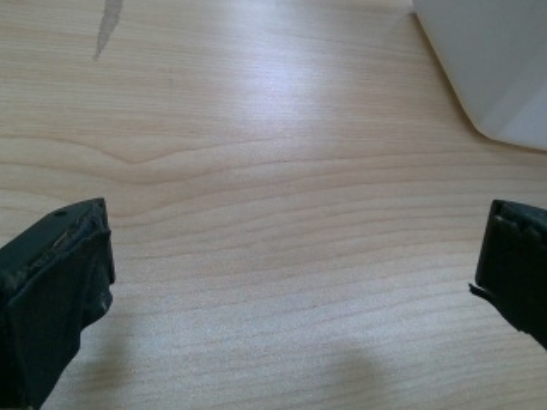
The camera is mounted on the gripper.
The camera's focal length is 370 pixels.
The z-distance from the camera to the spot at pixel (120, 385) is 9.4 cm.
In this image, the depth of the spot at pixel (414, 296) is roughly 13.0 cm.
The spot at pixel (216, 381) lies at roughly 10.0 cm from the camera.
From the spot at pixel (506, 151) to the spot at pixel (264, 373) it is 16.9 cm.
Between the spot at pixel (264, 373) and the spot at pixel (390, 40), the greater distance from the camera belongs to the spot at pixel (390, 40).
